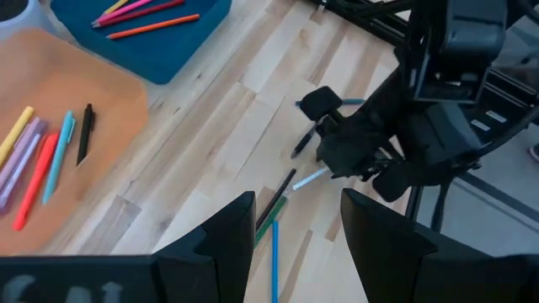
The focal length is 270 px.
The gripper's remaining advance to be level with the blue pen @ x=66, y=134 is 26.9 centimeters.
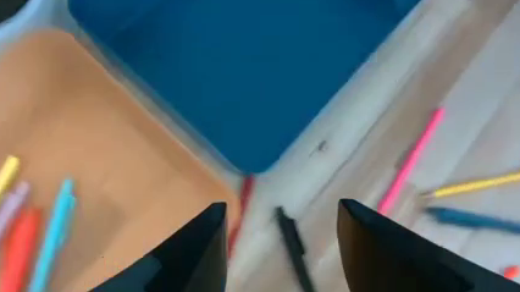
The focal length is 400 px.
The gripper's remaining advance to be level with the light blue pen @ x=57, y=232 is 15.6 centimeters.
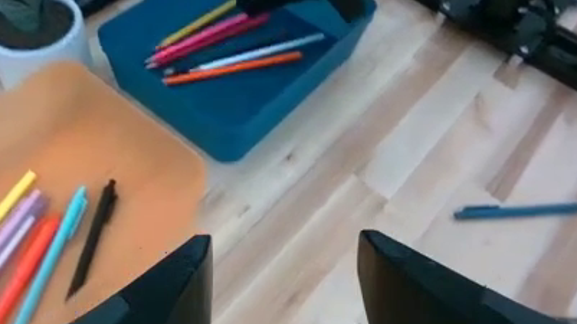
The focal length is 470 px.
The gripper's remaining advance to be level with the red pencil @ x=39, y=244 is 24.7 centimeters.
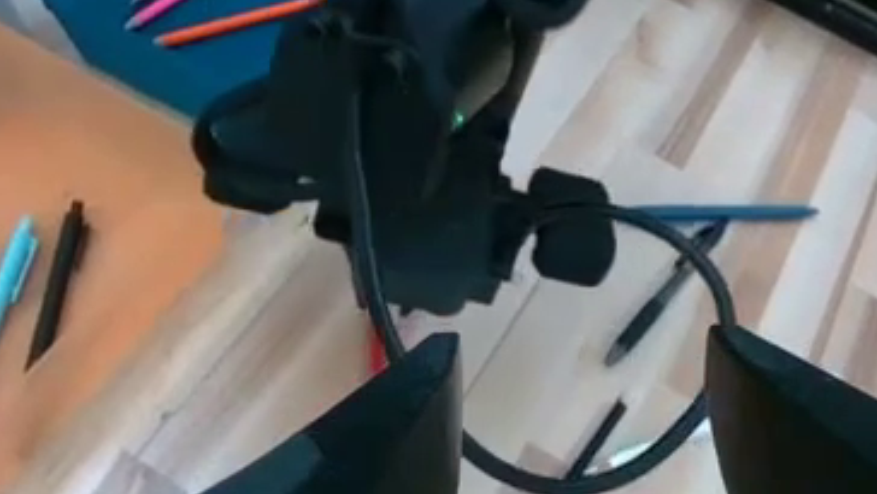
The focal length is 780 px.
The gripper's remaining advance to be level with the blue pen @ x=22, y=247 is 29.7 centimeters.
